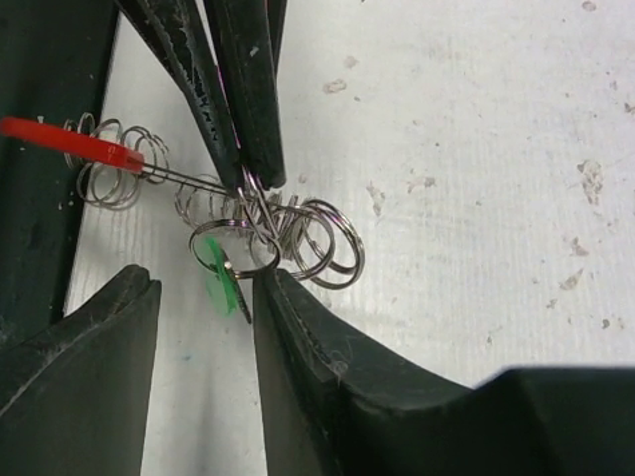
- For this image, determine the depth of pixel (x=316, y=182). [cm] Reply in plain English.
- 26.2 cm or so.
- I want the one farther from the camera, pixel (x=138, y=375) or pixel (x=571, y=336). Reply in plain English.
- Pixel (x=571, y=336) sits farther back.
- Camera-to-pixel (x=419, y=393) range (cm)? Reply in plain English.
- It's about 7.3 cm away.
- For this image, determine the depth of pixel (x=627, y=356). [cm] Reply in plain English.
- The depth is 26.0 cm.
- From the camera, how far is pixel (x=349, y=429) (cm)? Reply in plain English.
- 5.6 cm, roughly.
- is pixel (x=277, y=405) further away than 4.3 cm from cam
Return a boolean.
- true
